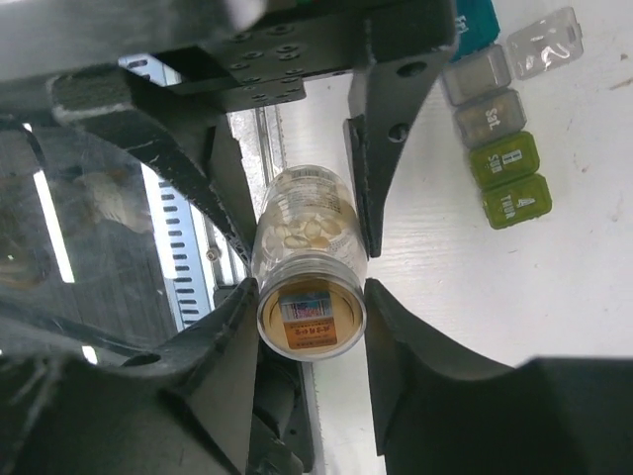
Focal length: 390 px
Query: The bottle less wide than 20 millimeters?
Result: No
Query: At what distance from the camera does the bottle appear?
Result: About 134 millimeters
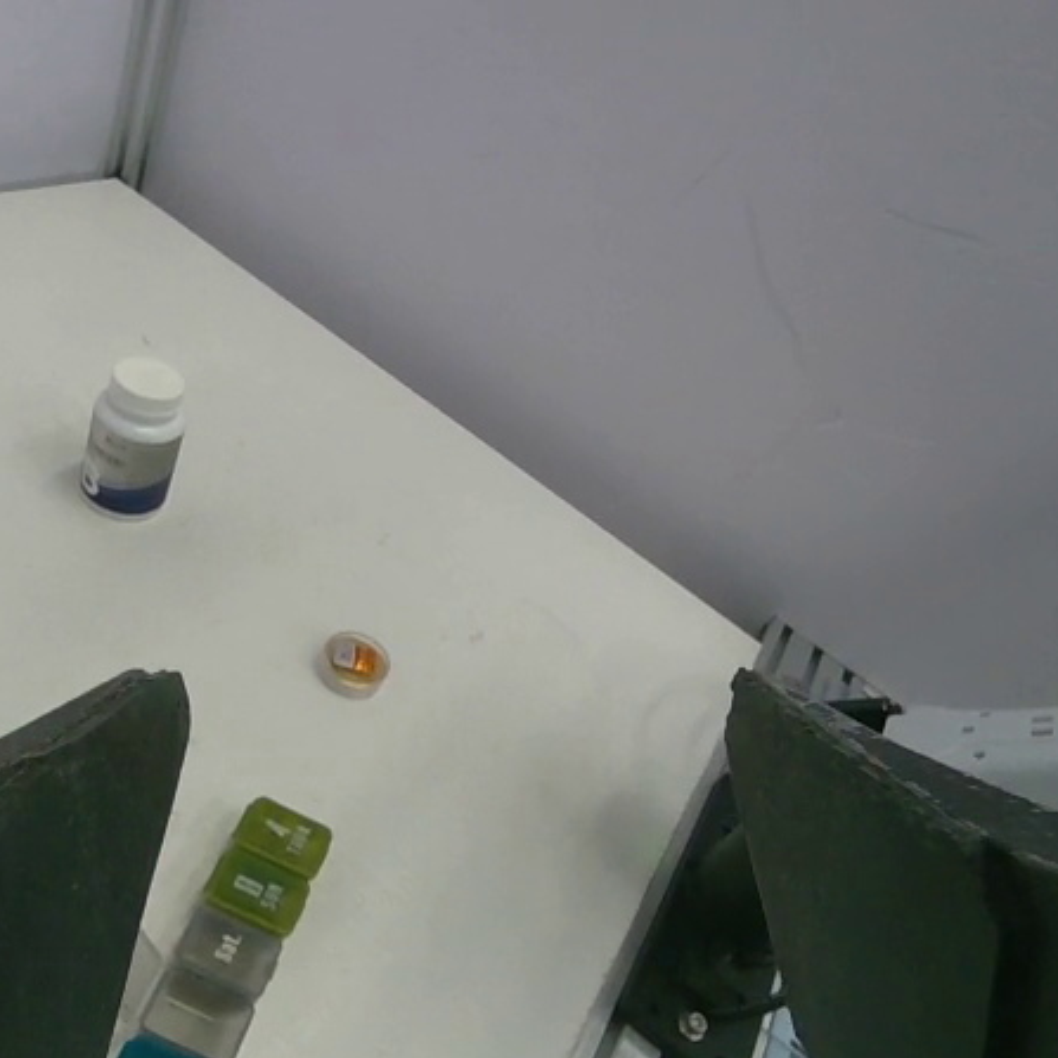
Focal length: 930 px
Query: The round cap at pixel x=147, y=389 less wide than 62 millimeters?
Result: Yes
Query: At what distance from the camera does the round cap at pixel x=147, y=389 appear?
Result: About 501 millimeters
